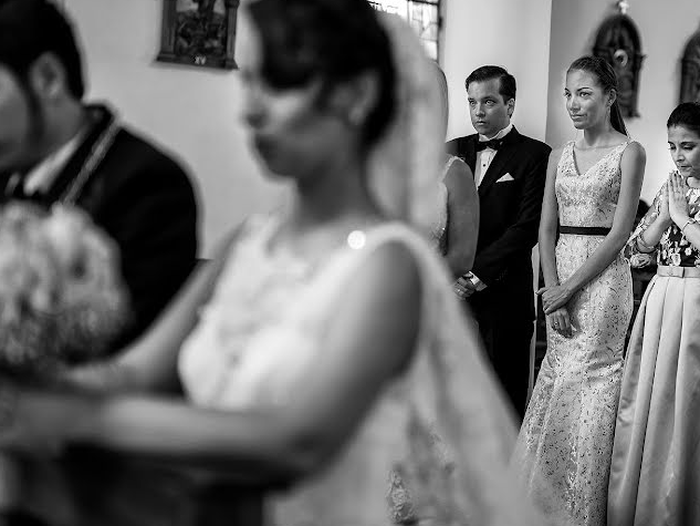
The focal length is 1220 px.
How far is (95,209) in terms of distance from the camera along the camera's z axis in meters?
2.46

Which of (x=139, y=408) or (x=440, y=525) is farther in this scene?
(x=440, y=525)

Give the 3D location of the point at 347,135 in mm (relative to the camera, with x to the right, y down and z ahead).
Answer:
(-3, -187, 1788)

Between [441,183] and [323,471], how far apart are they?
346 centimetres

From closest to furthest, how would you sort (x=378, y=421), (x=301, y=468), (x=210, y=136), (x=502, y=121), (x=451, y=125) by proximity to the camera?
1. (x=301, y=468)
2. (x=378, y=421)
3. (x=502, y=121)
4. (x=210, y=136)
5. (x=451, y=125)

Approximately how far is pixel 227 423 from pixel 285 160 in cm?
43

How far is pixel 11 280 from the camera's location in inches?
59.5

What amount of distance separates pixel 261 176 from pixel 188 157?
2.32 ft

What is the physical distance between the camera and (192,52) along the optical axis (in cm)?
883

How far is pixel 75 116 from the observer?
98.7 inches

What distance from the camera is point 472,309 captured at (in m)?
6.24

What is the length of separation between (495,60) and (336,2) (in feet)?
30.8

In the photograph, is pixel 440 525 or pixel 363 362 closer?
pixel 363 362

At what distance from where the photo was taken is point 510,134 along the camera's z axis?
650 centimetres

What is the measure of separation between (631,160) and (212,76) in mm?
4322

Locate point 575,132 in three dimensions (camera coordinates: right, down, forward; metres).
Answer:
(2.15, -1.24, 11.55)

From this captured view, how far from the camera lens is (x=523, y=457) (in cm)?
564

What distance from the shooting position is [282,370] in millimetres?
1751

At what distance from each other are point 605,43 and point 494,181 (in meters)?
6.07

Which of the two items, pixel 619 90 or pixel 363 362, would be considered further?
pixel 619 90

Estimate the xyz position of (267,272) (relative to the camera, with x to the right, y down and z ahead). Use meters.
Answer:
(-0.13, 0.02, 1.87)

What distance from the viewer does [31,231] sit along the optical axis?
61.4 inches

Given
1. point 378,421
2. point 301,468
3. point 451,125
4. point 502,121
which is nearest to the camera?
point 301,468
